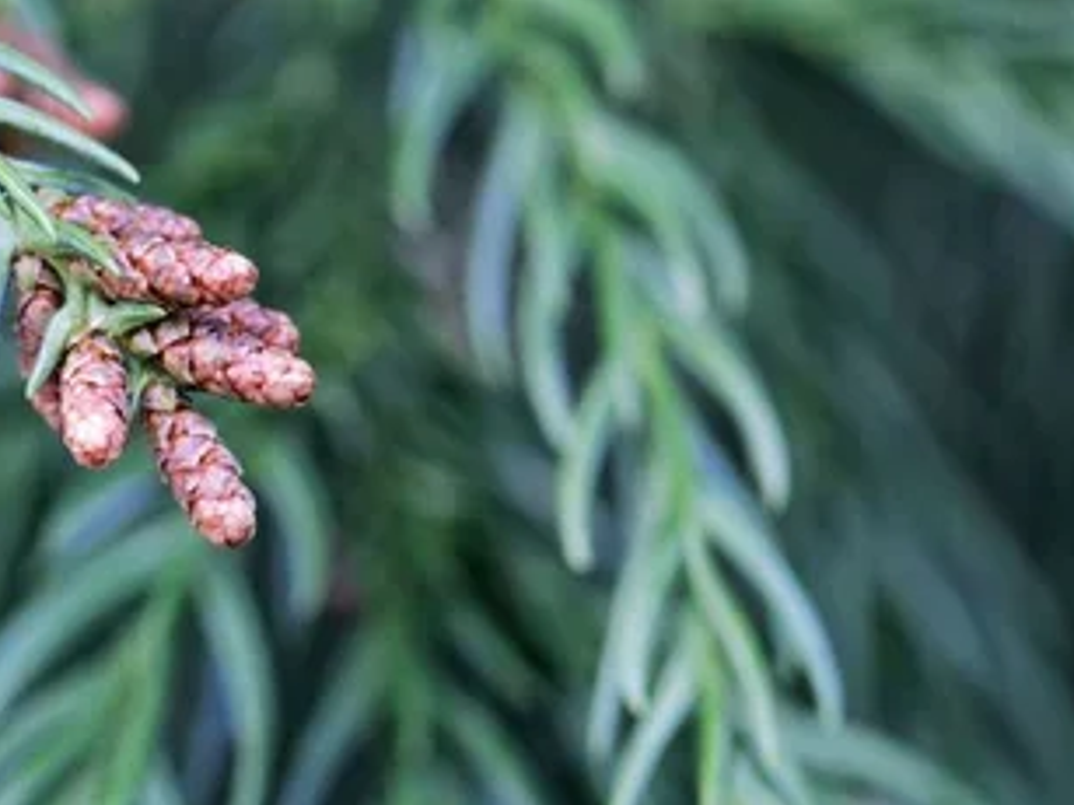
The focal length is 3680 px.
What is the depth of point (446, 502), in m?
0.186
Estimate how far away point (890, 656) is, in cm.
21.7
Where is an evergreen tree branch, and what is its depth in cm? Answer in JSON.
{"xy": [631, 411], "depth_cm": 17.1}
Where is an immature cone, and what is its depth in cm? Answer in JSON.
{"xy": [225, 362], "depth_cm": 13.2}
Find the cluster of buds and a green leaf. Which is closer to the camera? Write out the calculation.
Cluster of buds: at (155, 351), depth ≈ 13.4 cm
Green leaf: at (243, 691), depth ≈ 17.4 cm
Compare the depths: 13.4 < 17.4
Closer to the camera: cluster of buds
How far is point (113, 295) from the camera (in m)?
0.134
